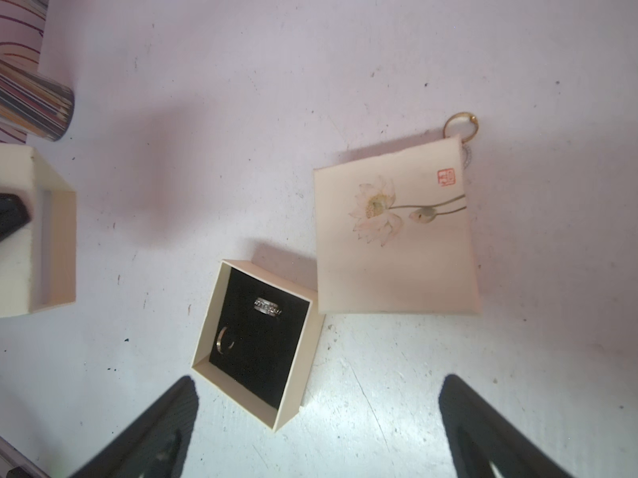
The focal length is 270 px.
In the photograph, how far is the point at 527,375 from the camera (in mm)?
152

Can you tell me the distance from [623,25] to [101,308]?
51.0 centimetres

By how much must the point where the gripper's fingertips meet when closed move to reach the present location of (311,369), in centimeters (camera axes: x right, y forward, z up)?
(-0.6, 11.2, -4.3)

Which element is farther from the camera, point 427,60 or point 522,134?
point 427,60

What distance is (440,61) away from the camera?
0.194 meters

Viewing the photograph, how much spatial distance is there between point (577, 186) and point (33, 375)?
2.063ft

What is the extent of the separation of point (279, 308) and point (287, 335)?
2.0 cm

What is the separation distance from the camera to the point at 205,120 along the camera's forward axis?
28.9 centimetres

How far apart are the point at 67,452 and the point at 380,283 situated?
17.03 inches

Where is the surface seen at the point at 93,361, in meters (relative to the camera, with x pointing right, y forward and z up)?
(-0.270, 0.320, -0.137)

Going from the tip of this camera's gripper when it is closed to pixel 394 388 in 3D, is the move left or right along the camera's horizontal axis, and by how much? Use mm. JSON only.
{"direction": "right", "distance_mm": 50}

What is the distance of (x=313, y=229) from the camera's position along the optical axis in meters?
0.219

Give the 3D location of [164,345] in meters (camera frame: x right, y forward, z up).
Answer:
(-0.159, 0.275, -0.102)

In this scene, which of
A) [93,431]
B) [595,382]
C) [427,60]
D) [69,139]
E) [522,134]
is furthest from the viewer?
[69,139]

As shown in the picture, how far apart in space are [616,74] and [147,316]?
416 millimetres

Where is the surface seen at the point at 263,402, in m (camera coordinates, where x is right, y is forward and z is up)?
(-0.042, 0.201, -0.115)

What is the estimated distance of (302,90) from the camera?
0.241m

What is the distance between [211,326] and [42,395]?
0.343 m

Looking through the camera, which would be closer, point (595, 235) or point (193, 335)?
point (595, 235)

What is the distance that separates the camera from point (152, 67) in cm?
34.3

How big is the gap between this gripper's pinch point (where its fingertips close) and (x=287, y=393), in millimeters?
95

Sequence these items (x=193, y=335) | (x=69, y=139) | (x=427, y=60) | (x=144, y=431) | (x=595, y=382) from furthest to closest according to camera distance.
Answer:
(x=69, y=139), (x=193, y=335), (x=427, y=60), (x=595, y=382), (x=144, y=431)

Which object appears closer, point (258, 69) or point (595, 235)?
point (595, 235)

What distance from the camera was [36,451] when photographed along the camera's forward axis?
1.149ft

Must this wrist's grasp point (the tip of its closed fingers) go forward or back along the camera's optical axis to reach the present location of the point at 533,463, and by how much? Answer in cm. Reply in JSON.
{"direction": "back", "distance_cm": 3.6}

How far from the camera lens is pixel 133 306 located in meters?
0.302

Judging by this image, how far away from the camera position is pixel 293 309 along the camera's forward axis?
202 millimetres
